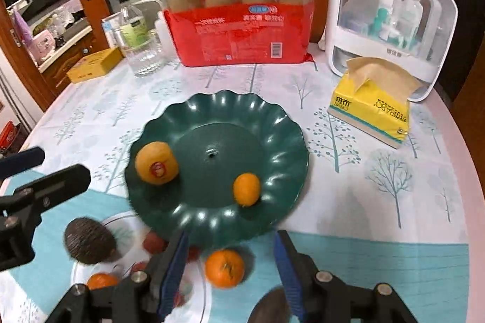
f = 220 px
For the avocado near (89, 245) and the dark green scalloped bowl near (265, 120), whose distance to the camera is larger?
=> The dark green scalloped bowl
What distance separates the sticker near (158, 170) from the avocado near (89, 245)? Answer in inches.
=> Roughly 5 in
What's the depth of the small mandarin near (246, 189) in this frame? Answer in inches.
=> Roughly 9 in
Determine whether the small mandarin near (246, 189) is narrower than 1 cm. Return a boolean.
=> False
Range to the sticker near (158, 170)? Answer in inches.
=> Roughly 10 in
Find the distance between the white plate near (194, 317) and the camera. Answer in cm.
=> Roughly 19 cm
